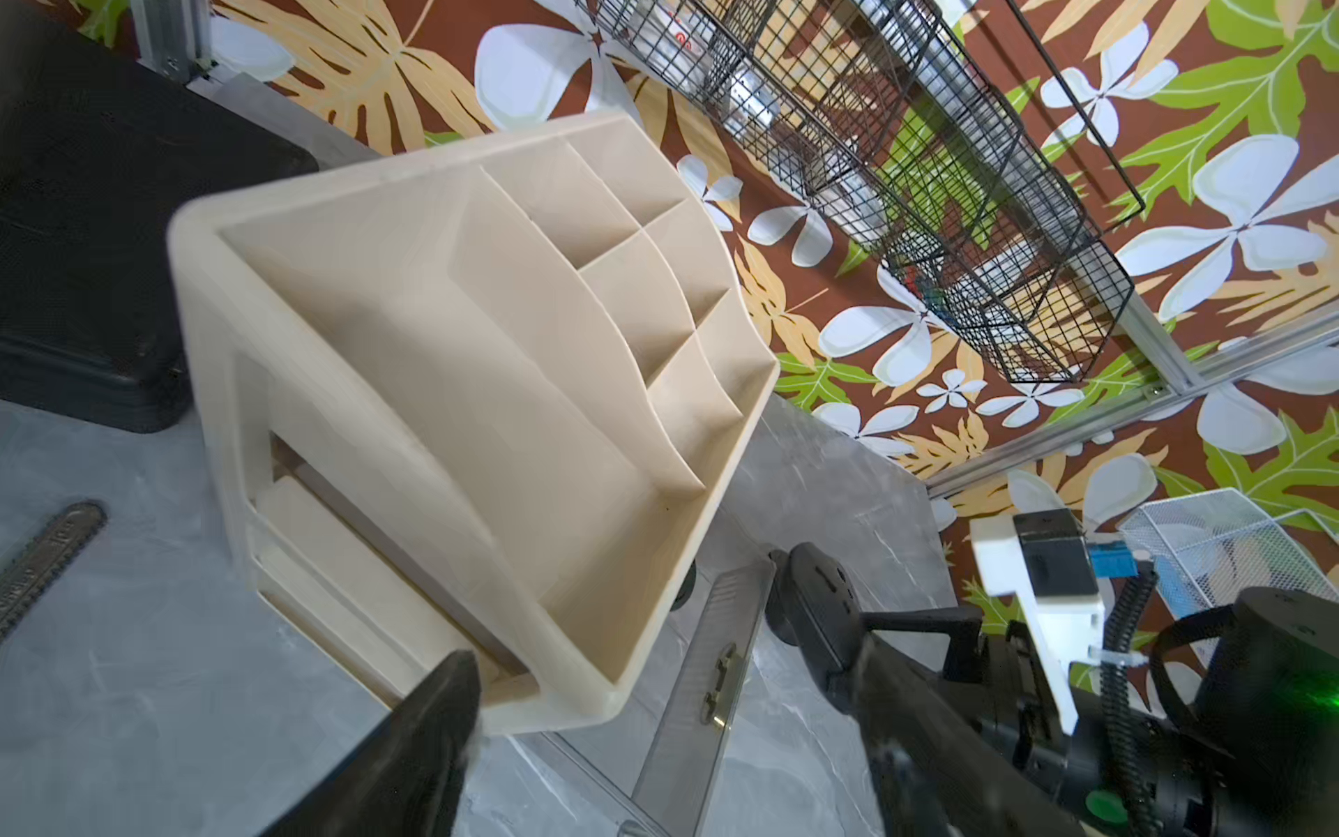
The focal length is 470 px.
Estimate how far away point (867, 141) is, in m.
0.476
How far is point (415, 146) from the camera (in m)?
0.514
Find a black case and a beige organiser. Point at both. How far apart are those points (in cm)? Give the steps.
Black case: at (114, 144), depth ≈ 30.1 cm
Beige organiser: at (485, 367), depth ≈ 19.4 cm
Gap in the image plane ≈ 31.5 cm
Depth gap = 30.1 − 19.4 = 10.7 cm
Straight-line distance = √(gap in the image plane² + depth gap²) = √(31.5² + 10.7²) = 33.3 cm
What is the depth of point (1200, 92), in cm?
42.5
